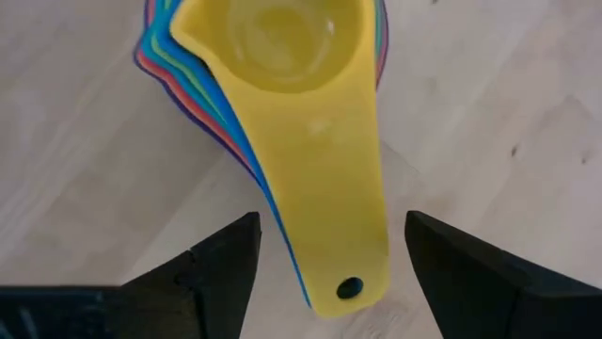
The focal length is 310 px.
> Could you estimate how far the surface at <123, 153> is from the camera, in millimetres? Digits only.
149
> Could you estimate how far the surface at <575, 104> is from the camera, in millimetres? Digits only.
193
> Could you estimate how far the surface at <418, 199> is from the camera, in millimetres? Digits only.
176
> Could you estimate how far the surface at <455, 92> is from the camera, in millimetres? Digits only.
179
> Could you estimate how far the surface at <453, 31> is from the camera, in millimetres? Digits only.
178
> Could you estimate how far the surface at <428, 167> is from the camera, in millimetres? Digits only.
177
